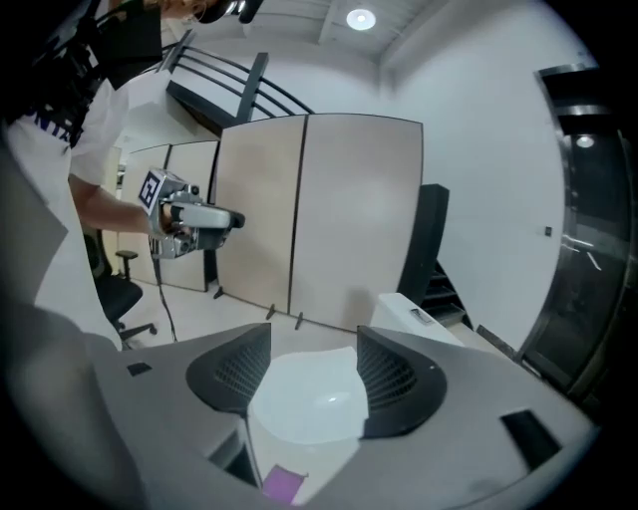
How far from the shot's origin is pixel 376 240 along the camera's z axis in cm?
103.0

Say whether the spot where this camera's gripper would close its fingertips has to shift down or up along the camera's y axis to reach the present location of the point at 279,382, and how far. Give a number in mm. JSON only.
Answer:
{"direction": "down", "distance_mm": 416}

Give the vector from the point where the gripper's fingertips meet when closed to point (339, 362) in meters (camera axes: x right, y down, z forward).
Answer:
(0.109, 0.395, 0.419)

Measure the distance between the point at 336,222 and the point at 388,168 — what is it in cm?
53.4

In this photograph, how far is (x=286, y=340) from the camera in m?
1.096

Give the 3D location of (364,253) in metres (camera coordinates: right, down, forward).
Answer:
(0.368, 0.012, 1.072)

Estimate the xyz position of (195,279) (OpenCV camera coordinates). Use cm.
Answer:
(-137.8, 32.2, 147.3)

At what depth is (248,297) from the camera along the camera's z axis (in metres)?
1.465

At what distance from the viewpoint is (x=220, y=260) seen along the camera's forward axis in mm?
1448

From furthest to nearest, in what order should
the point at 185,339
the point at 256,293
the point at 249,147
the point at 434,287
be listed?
the point at 434,287 > the point at 256,293 > the point at 249,147 > the point at 185,339

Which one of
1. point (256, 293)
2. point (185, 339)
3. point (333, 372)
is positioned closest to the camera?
point (333, 372)

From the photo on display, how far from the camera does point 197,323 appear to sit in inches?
41.28

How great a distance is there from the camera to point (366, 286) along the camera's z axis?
1.119 m

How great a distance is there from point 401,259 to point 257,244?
3.855 ft

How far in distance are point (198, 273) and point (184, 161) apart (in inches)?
51.27

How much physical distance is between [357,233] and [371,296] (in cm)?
51.1

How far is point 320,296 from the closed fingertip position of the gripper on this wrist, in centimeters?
118.4

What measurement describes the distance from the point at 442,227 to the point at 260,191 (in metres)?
1.374

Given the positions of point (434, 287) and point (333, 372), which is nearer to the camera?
point (333, 372)

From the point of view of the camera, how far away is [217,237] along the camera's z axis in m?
0.246

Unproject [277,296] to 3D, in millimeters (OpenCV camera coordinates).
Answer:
(-344, 419, 1362)

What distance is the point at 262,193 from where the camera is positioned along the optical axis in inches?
45.90

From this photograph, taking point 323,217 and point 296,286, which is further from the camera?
point 296,286

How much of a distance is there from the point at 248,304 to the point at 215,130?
288.5cm

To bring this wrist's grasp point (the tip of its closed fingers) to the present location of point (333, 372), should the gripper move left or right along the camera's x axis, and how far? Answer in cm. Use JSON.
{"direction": "right", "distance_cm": 8.0}

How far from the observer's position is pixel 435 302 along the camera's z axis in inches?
58.17

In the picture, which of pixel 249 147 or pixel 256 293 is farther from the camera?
pixel 256 293
